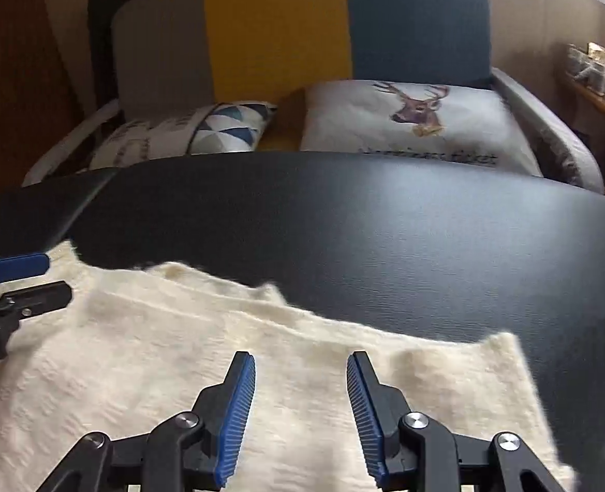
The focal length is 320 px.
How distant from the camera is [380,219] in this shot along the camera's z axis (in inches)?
10.40

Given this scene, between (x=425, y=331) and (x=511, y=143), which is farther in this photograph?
(x=511, y=143)

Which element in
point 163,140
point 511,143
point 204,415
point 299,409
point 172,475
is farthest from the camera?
point 163,140

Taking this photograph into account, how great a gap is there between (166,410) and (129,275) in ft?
0.419

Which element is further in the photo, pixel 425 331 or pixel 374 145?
pixel 374 145

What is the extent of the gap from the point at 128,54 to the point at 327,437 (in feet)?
3.711

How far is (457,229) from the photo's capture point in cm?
24.7

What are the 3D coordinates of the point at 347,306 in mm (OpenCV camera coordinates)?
(29, 40, 207)

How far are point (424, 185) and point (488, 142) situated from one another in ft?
1.267

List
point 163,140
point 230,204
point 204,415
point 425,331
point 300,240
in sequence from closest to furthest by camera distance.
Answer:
point 204,415
point 425,331
point 300,240
point 230,204
point 163,140

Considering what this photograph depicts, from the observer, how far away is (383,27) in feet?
2.119

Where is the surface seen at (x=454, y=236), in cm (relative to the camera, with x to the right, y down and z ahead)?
(12.5, -1.0, 24.2)

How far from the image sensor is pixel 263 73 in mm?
773

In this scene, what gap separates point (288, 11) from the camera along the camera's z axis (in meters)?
0.662

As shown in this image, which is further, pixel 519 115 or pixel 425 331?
pixel 519 115

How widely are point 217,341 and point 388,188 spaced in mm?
208

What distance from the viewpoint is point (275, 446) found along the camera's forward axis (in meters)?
0.126

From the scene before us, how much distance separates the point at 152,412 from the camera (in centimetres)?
14.0

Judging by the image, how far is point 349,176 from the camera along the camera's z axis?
1.035ft

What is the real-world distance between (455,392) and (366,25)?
820 mm

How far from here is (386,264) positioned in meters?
0.229

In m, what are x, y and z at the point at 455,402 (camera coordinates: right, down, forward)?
(0.078, 0.077, 0.134)

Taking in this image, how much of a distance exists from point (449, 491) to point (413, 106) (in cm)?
67.3
